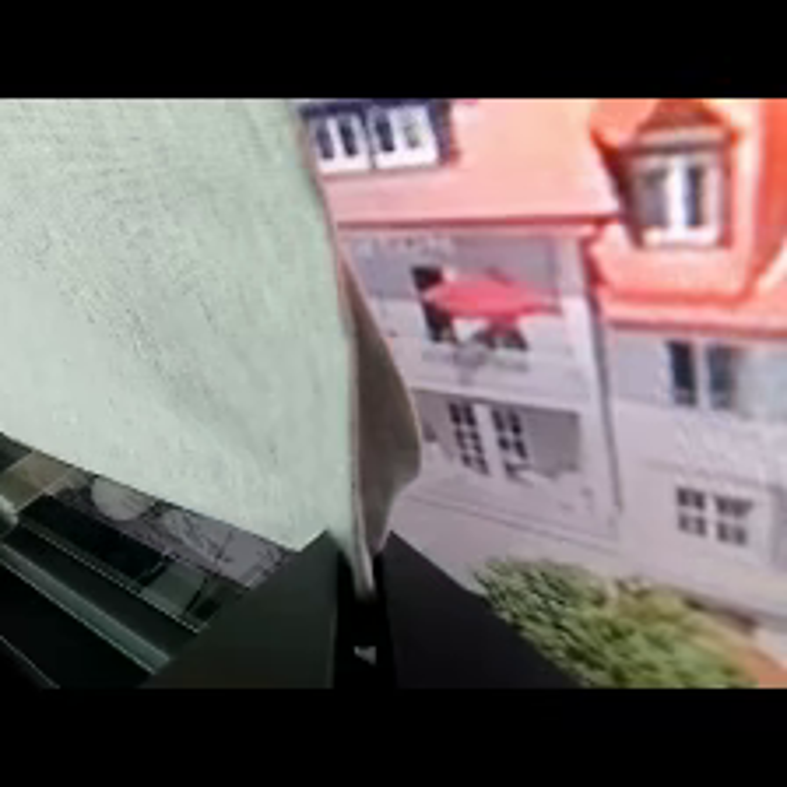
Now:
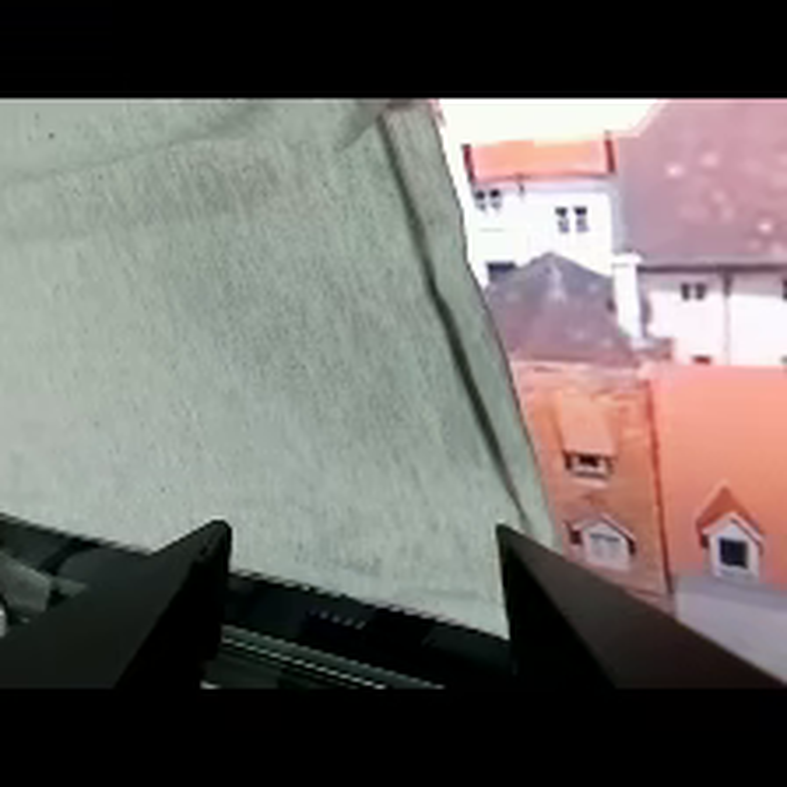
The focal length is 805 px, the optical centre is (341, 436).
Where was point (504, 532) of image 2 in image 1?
on the gripper
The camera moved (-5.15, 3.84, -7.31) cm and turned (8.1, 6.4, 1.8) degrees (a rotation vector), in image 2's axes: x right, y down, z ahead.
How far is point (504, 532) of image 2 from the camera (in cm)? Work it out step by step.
In image 1: it moves with the camera, so can't triangulate
Depth ~ 16.3 cm
